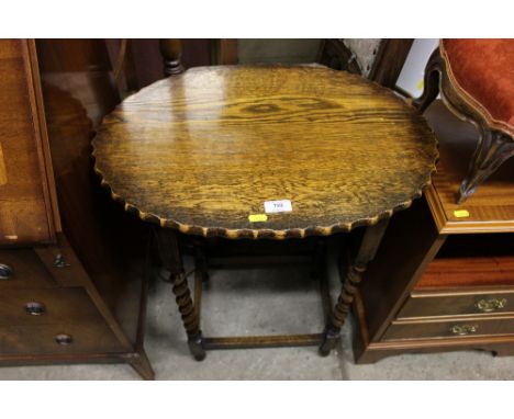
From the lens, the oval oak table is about 121 centimetres away.
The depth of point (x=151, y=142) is 123 centimetres.
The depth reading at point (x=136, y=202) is 113 centimetres.
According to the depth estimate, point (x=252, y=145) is 123 centimetres from the camera.
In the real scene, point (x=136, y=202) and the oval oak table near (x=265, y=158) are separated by 28 centimetres, point to point.
